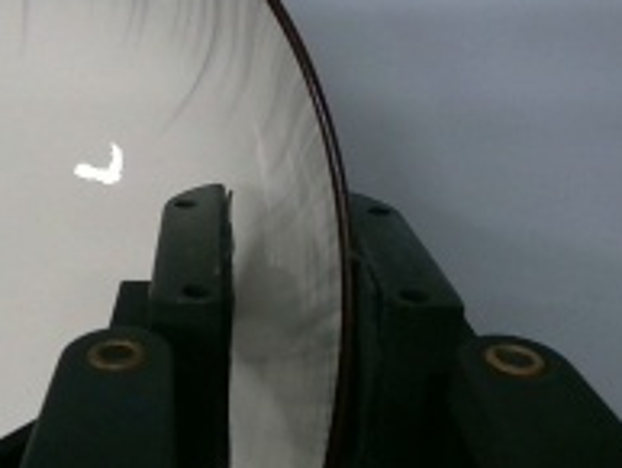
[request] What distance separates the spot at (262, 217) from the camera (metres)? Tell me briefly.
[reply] Looking through the camera, the spot at (262, 217) is about 0.100 metres away.
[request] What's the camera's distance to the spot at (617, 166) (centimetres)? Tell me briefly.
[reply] In this image, the depth of the spot at (617, 166) is roughly 11.0 centimetres.
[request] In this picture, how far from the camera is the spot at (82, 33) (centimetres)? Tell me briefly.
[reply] The distance between the lens and the spot at (82, 33) is 12.6 centimetres.
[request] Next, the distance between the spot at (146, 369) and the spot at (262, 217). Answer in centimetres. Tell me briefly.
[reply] distance from the spot at (146, 369) to the spot at (262, 217) is roughly 3.8 centimetres
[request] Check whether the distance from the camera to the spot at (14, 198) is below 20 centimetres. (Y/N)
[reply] Y
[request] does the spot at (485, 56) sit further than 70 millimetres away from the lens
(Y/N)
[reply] Y
